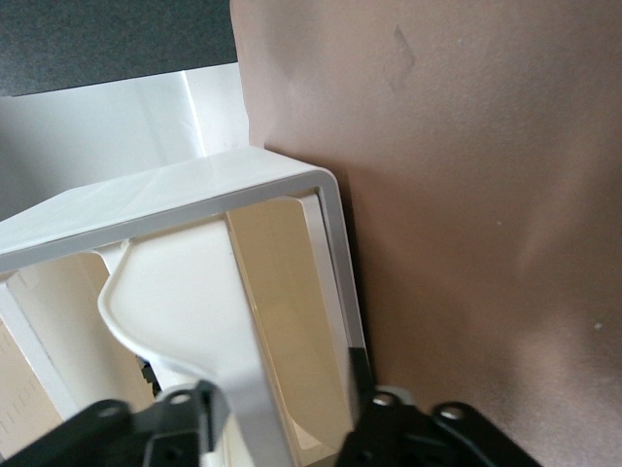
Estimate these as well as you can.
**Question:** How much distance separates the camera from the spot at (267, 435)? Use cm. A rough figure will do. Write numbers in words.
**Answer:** Fifteen centimetres.

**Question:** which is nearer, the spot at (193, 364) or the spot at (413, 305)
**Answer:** The spot at (193, 364).

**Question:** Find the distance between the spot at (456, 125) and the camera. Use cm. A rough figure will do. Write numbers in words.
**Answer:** Fourteen centimetres.

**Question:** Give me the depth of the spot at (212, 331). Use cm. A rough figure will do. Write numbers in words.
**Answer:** Sixteen centimetres.

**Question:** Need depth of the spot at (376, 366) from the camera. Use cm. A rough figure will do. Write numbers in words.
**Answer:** Thirty-one centimetres.

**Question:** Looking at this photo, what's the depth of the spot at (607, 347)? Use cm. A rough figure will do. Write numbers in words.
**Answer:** Ten centimetres.

